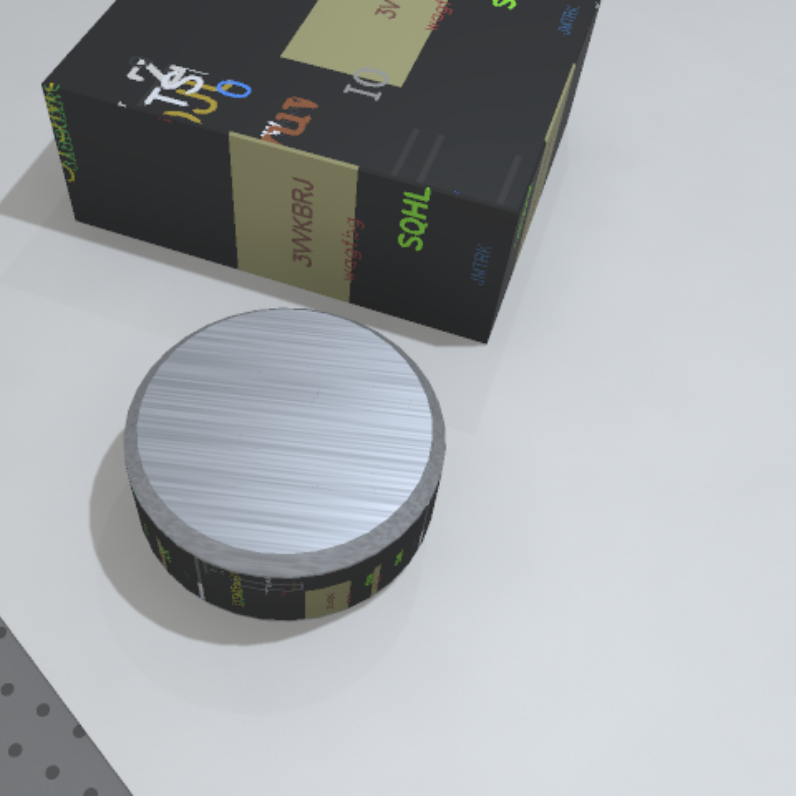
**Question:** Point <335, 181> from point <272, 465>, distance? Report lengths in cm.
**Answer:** 9.0 centimetres

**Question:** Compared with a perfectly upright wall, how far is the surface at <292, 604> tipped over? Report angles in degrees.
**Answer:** 0°

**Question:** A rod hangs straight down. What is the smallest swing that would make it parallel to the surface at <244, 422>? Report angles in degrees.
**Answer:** 90°

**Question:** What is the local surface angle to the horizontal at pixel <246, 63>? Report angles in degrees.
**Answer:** 0°

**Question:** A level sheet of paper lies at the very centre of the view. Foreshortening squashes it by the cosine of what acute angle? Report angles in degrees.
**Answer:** 36°

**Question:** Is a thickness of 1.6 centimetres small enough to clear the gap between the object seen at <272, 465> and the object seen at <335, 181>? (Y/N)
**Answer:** Y

